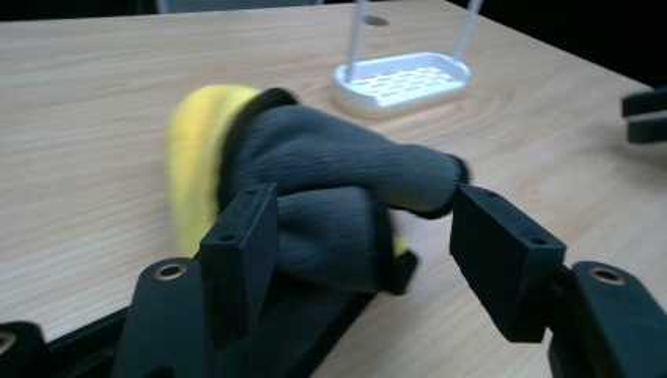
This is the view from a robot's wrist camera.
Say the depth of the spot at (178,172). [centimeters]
17.4 centimetres
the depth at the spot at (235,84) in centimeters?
34.4 centimetres
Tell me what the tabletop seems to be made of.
Wood or wood-look laminate
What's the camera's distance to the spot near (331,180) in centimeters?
14.2 centimetres
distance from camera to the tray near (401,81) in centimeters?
36.8 centimetres
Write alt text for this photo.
A robot gripper's black jaws reach toward a crumpled gray and yellow cloth on a table, with a small white slotted tray behind it.
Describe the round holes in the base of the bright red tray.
The tray is white rather than red, and the openings in its base look like elongated slots.
